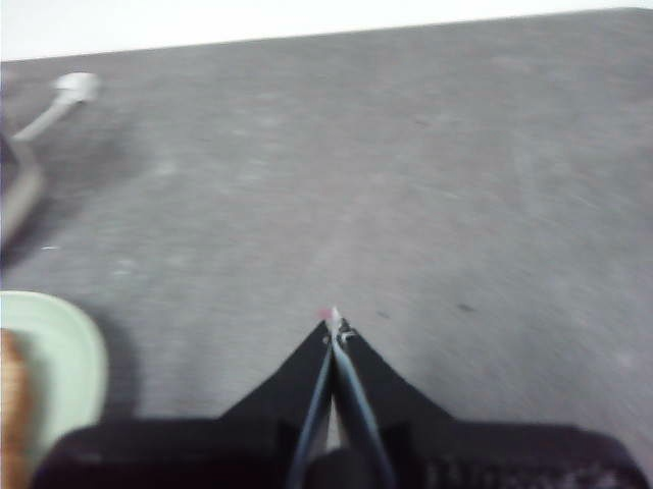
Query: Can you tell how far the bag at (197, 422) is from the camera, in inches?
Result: I can't tell, because I don't see any bag.
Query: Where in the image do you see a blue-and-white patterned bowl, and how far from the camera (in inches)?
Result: I can't answer that: there isn't a blue-and-white patterned bowl in the photo.
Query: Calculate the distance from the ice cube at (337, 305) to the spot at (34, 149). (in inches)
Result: This image doesn't seem to have an ice cube in it.
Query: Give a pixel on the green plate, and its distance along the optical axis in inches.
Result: (61, 351), 11.3 inches
